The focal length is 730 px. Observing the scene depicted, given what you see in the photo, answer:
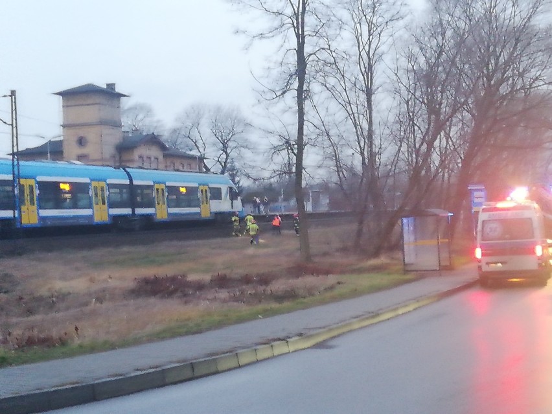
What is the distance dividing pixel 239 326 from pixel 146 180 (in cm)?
2941

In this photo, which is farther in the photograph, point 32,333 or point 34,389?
point 32,333

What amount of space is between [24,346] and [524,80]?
2638 centimetres

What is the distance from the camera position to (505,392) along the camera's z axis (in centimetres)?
804

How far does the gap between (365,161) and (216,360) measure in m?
22.8

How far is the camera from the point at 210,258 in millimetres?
31234

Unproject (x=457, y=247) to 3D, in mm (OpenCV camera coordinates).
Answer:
(9454, 2090, 37719)

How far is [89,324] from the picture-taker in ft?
50.6

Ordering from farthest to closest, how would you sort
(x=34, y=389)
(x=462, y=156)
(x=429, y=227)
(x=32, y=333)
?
(x=462, y=156) > (x=429, y=227) > (x=32, y=333) > (x=34, y=389)

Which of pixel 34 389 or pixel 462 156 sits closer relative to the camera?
pixel 34 389

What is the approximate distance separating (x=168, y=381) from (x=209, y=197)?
39911mm

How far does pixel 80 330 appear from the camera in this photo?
1445 centimetres

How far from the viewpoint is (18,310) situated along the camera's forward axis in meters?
20.5

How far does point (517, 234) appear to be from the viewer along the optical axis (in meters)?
20.3

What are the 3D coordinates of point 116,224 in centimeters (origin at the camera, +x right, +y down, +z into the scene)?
(-873, 96, 3981)

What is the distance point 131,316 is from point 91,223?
2192 centimetres

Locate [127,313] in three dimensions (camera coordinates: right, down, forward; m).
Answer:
(-3.53, 2.52, 17.22)

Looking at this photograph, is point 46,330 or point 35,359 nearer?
point 35,359

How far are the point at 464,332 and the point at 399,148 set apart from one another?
1980 centimetres

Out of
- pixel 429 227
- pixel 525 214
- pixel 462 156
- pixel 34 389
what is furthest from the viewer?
pixel 462 156

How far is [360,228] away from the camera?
32656 mm

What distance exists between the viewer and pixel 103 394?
28.5ft

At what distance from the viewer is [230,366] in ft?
34.0
